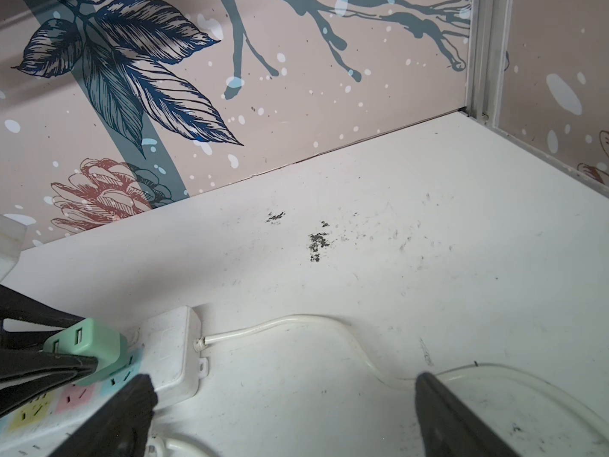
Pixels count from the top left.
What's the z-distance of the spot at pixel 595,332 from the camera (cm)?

21.8 cm.

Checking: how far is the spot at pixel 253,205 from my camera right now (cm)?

45.6 cm.

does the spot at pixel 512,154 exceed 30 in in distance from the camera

Nope.

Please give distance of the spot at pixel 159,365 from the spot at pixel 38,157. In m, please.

0.520 m.

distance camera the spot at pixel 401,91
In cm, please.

52.2 cm.

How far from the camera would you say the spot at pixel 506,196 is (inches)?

13.2 in.

